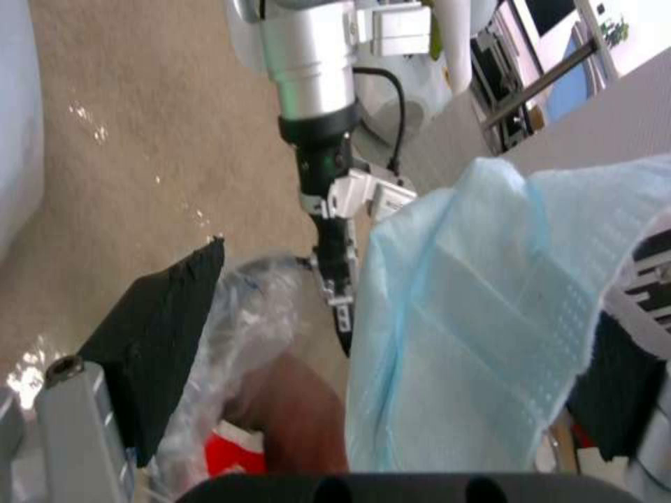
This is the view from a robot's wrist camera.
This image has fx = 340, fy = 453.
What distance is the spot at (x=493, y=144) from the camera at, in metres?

2.535 m

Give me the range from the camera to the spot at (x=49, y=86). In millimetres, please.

517 mm

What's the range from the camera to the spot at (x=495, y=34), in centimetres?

262.1 cm

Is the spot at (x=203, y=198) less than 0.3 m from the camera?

No

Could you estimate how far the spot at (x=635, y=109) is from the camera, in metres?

1.511 m

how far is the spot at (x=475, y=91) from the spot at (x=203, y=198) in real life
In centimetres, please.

254.6 cm

